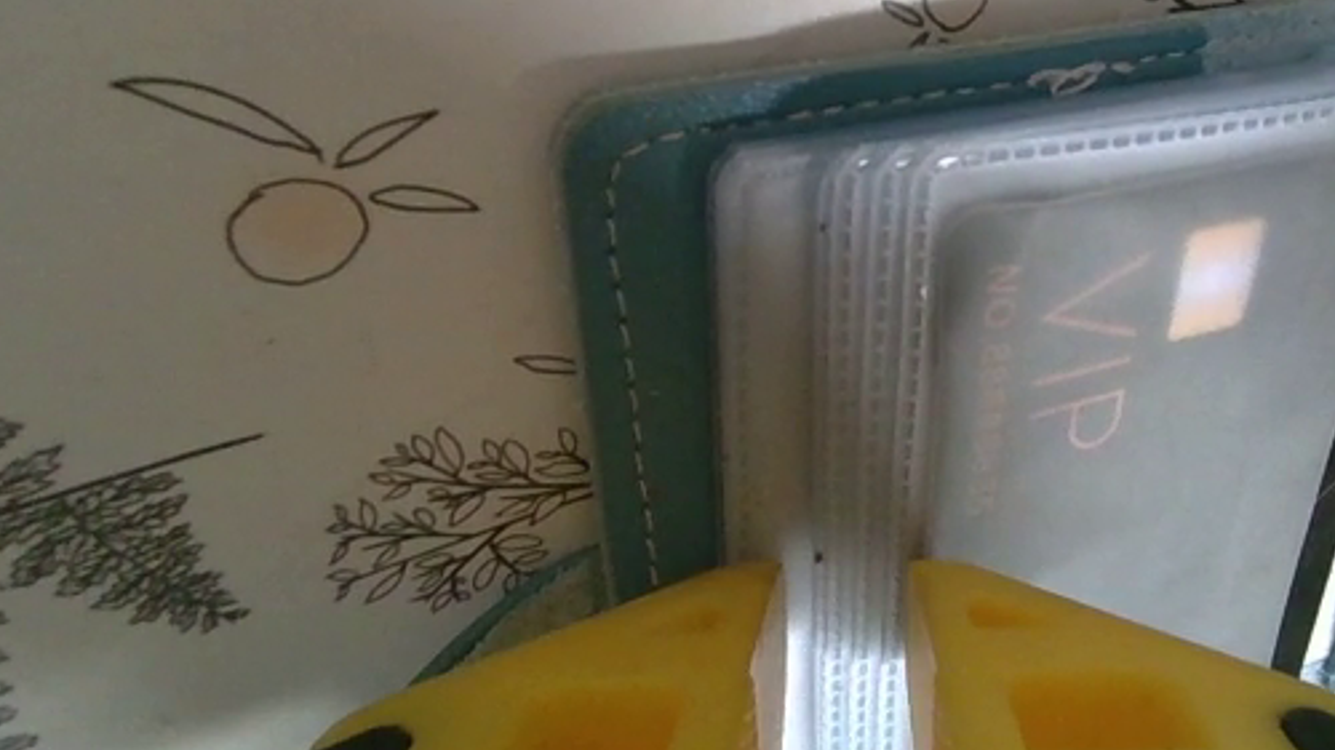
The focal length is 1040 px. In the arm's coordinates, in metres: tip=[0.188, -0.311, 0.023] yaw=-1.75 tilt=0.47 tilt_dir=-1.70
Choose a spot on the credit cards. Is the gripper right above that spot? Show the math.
Credit cards: pixel (1138, 385)
Going straight down, the gripper lands at: (841, 599)
Gap right in the image ≈ 0.031 m
Gap up in the image ≈ 0.015 m
Image right, in the arm's axes = (cos(yaw), sin(yaw)) = (cos(-1.75), sin(-1.75)) = (-0.178, -0.984)
Image up, in the arm's axes = (-sin(yaw), cos(yaw)) = (0.984, -0.178)
Move = gap right × image right + gap up × image up = 0.031 × (-0.178, -0.984) + 0.015 × (0.984, -0.178) = (0.009, -0.033) m
New position = tip + move = (0.188, -0.311) + (0.009, -0.033) = (0.197, -0.344) m
Length of the move = √(0.009² + (-0.033)²) = 0.034 m
Lined up (within 0.02 m)? 0.034 ≥ 0.02, so no
